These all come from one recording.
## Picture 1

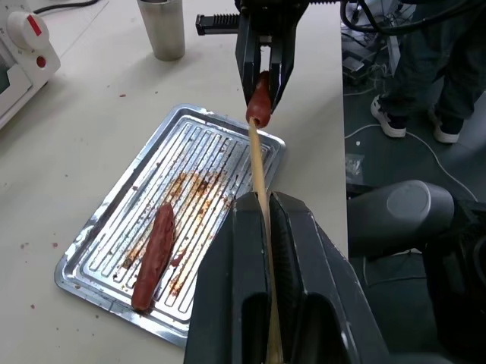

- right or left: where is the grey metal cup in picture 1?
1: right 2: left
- 2: left
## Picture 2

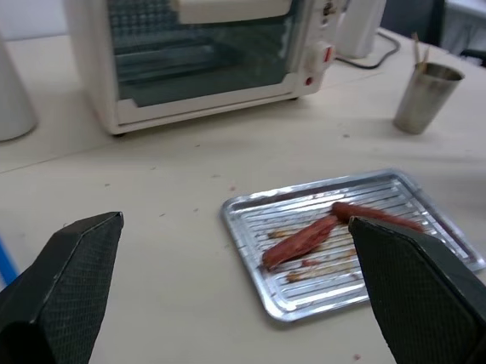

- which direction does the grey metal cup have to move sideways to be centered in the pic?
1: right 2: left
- 2: left
